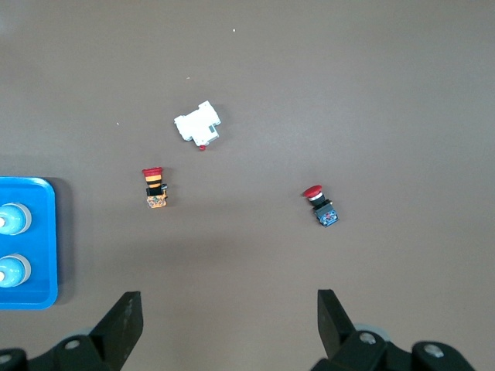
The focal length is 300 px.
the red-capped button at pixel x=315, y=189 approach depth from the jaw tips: 0.418 m
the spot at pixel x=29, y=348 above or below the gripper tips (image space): below
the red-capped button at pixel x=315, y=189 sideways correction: right by 0.142 m
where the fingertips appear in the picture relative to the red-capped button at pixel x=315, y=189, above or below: below
